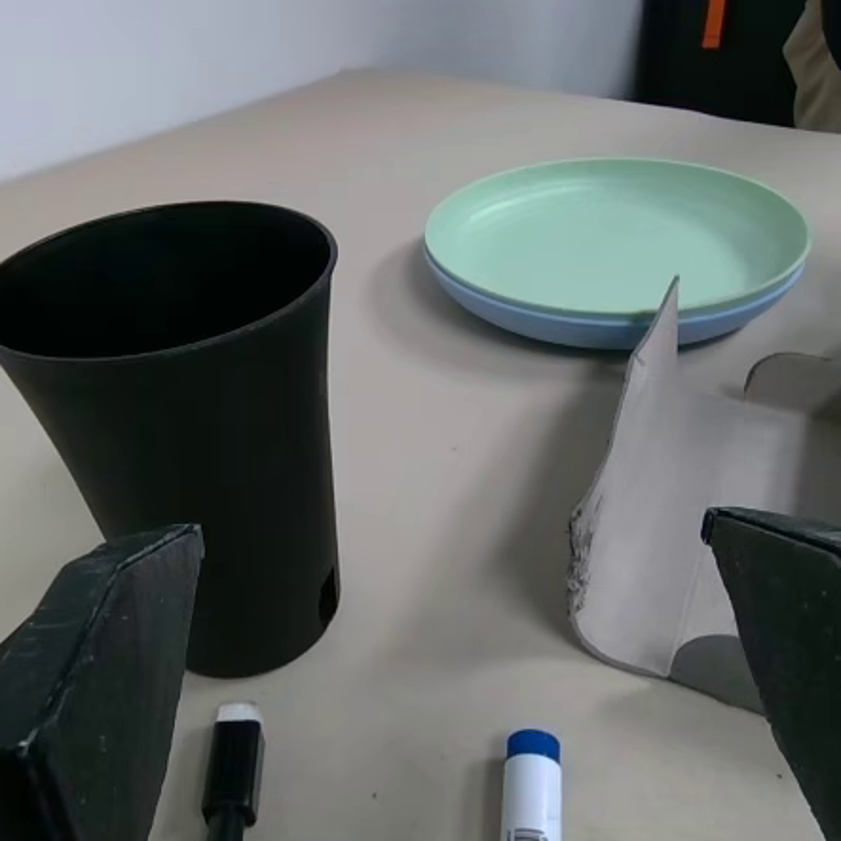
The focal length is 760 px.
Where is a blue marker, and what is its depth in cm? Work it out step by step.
Position in the image: (534, 750)
Opposite edges: (504, 818), (561, 821)
Span in pixels = √((561 - 504)² + (821 - 818)²) = 57 px
True span ≈ 1.2 cm
Depth = focal length · true span / span in pixels = 760 · 1.2 / 57 = 16.0 cm
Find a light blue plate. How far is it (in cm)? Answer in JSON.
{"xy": [617, 333], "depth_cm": 31.4}
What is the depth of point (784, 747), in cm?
8.6
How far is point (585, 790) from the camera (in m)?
0.177
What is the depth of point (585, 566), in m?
0.207
